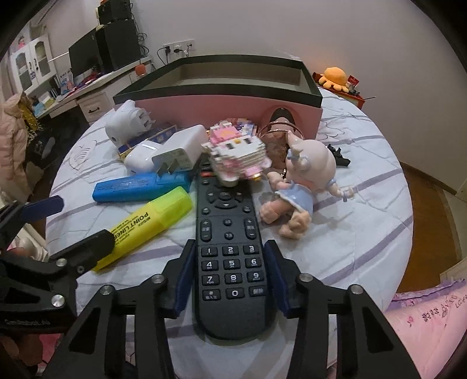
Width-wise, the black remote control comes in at 4.1 centimetres.
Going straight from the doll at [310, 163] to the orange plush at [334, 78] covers 103.5 centimetres.
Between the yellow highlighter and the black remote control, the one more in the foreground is the black remote control.
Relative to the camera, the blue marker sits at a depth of 14.3 centimetres.
